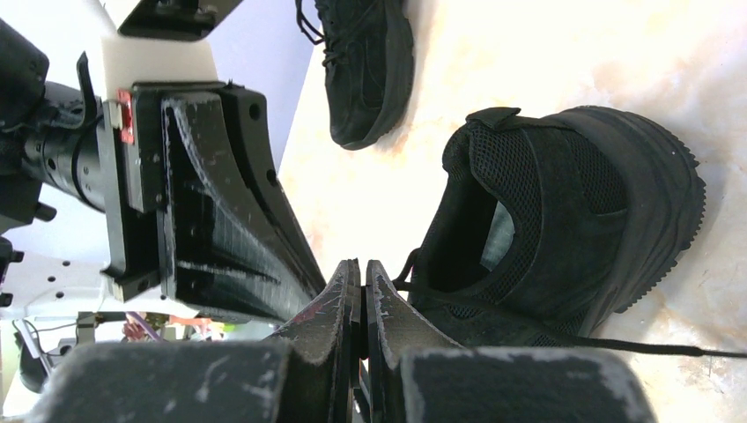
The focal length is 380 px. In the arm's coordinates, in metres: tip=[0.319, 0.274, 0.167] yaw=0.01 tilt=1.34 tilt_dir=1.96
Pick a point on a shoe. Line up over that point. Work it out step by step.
Shoe: at (366, 37)
Spot straight below the gripper: (578, 285)
Error right in the picture ≈ -0.144 m
Error up in the picture ≈ 0.249 m
Picture right, in the arm's axes = (cos(yaw), sin(yaw)) = (cos(0.01), sin(0.01)) = (1.000, 0.010)
Picture up, in the arm's axes = (-sin(yaw), cos(yaw)) = (-0.010, 1.000)
Move = error right * picture right + error up * picture up = -0.144 * (1.000, 0.010) + 0.249 * (-0.010, 1.000) = (-0.146, 0.248) m
Goal = tip + move = (0.319, 0.274) + (-0.146, 0.248) = (0.173, 0.522) m
Distance to move = sqrt((-0.146)^2 + 0.248^2) = 0.288 m
Lined up to begin with (within 0.02 m)? 0.288 >= 0.02, so no
